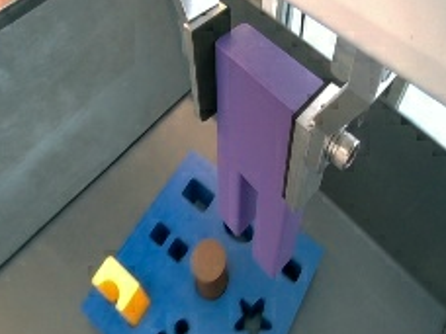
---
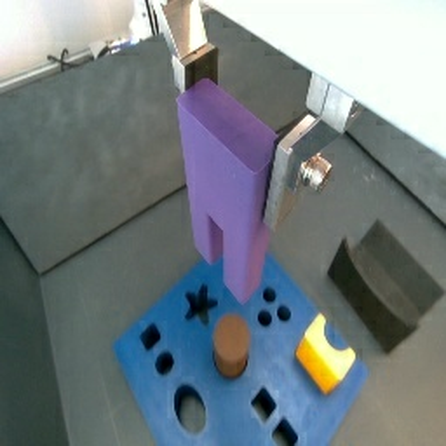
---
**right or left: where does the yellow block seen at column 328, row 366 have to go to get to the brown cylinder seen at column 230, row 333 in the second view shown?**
Left.

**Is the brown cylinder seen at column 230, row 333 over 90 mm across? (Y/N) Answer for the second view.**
N.

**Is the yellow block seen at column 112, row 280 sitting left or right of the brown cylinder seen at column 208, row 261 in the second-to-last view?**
Left.

